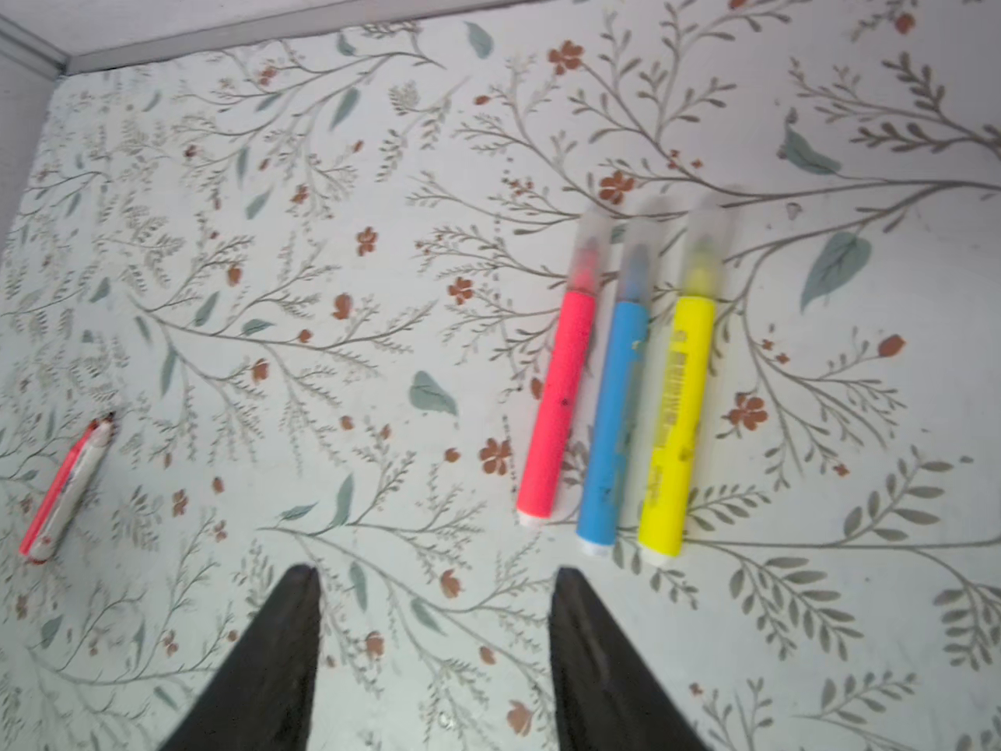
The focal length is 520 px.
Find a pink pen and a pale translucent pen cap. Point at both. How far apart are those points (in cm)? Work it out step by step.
Pink pen: at (592, 242), depth ≈ 23.7 cm
Pale translucent pen cap: at (712, 222), depth ≈ 22.2 cm
Offset across the image ≈ 4.7 cm
Depth offset = 23.7 − 22.2 = 1.5 cm
Straight-line distance = √(offset across the image² + depth offset²) = √(4.7² + 1.5²) = 4.9 cm
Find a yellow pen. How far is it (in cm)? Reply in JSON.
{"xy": [665, 508], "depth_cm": 19.9}
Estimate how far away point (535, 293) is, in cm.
25.6
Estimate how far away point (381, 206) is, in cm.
31.6
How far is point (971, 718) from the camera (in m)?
0.16
